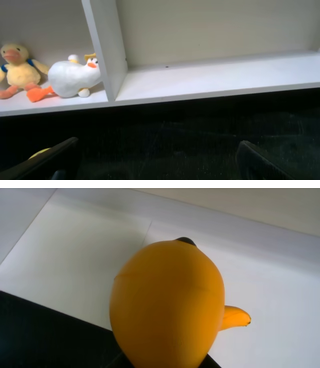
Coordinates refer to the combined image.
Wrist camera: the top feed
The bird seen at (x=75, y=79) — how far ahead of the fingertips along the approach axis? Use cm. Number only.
21.5
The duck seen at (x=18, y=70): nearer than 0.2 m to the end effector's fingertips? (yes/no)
no
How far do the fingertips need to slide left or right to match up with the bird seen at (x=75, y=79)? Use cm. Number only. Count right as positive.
-16.8
